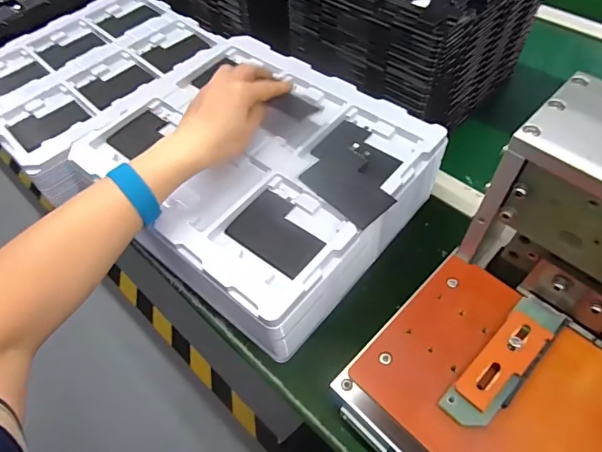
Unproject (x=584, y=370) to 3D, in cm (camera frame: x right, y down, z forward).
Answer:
(19.9, 10.1, 29.9)

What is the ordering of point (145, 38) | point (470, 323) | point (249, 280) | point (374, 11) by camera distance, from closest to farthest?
point (470, 323) → point (249, 280) → point (374, 11) → point (145, 38)

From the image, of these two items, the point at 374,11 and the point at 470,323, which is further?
the point at 374,11

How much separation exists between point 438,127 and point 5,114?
21.41 inches

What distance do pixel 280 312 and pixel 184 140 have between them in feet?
0.566

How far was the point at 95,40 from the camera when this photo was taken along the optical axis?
0.642 m

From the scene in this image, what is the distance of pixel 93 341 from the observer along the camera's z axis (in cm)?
89.4

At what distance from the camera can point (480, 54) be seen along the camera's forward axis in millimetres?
514

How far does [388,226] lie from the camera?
1.487 feet

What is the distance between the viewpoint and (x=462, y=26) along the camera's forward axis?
0.433 metres

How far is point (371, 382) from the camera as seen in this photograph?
30.7cm

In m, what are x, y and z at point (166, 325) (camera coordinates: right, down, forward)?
(-0.392, 0.291, 1.232)

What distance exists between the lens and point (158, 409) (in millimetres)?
868

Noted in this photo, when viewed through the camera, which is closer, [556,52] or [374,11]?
[374,11]

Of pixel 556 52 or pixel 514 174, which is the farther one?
pixel 556 52

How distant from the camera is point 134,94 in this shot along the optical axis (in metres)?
0.559

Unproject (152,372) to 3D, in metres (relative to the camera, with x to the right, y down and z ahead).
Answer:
(-0.346, 0.341, 0.985)

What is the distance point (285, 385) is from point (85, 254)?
0.222 meters

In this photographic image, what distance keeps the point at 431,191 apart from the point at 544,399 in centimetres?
28.3

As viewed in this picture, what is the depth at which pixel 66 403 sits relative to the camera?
2.128 ft

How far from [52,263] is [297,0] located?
0.404 meters

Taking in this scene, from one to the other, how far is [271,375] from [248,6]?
477mm

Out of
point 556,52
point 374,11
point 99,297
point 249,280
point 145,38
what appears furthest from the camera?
point 99,297
